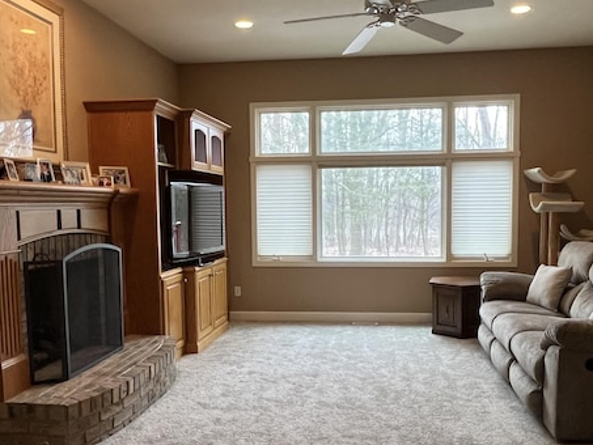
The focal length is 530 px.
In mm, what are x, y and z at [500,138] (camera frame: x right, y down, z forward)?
(2241, -922, 5839)

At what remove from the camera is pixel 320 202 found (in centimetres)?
613

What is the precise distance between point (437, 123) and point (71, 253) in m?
4.05

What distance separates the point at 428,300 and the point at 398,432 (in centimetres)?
301

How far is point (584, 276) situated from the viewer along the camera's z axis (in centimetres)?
425

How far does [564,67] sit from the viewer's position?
5.64m

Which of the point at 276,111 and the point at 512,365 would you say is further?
the point at 276,111

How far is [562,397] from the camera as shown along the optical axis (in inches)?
113

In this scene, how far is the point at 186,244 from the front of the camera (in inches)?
194

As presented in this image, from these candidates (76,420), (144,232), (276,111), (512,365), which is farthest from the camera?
(276,111)

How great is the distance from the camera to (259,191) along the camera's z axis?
6226 millimetres

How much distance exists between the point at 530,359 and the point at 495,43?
3.58 metres

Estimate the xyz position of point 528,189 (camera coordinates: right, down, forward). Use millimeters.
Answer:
(2522, -361, 5753)

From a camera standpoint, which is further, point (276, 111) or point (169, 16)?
point (276, 111)

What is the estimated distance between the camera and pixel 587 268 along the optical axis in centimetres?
424

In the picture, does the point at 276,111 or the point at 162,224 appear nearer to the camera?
the point at 162,224

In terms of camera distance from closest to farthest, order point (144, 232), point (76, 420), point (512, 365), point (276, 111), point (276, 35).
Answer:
point (76, 420), point (512, 365), point (144, 232), point (276, 35), point (276, 111)

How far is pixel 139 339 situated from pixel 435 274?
3266 mm

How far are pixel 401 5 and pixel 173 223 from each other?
2.59 metres

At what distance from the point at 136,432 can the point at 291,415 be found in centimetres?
94

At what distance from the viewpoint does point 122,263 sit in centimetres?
434

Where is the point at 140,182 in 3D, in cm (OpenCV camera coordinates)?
(-126, -32, 442)

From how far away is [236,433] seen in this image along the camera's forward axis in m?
3.11
